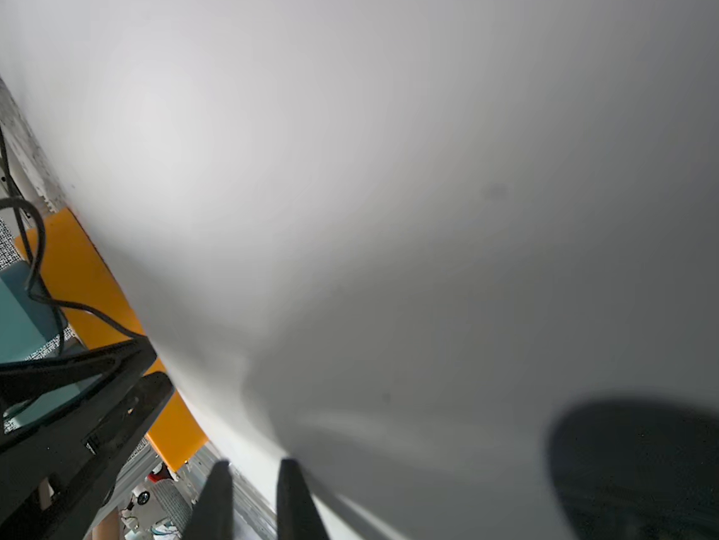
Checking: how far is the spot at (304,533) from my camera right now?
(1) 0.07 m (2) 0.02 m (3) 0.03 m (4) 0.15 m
1
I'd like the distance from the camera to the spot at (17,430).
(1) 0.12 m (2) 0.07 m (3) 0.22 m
1
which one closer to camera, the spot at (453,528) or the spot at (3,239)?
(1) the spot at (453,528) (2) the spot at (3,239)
1
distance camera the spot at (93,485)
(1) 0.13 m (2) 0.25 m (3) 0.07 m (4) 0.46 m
1
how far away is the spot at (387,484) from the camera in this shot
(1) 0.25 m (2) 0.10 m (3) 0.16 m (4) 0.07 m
4
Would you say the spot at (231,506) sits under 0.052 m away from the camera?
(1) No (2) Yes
1
